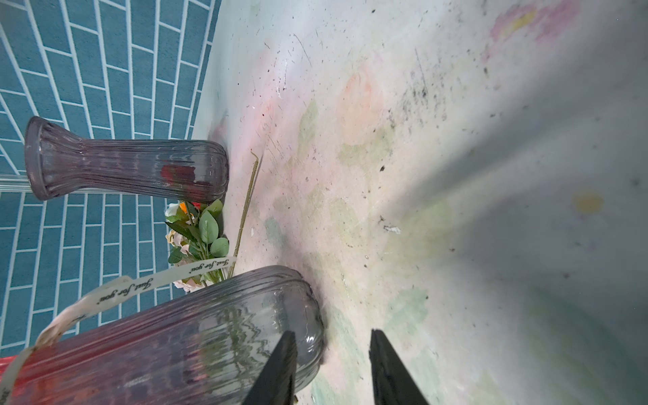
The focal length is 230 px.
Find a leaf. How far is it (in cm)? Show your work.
Location: (208, 225)
Opposite edges: (206, 211), (211, 242)
Size in pixels = √((211 − 206)² + (242 − 211)²) = 31 px
Actual size ≈ 5.3 cm
Depth = focal length × actual size / size in pixels = 230 × 5.3 / 31 = 39.3 cm
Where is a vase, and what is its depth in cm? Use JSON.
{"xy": [176, 169], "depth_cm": 35.4}
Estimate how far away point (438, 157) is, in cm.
12.1
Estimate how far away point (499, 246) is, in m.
0.101
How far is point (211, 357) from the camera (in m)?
0.152
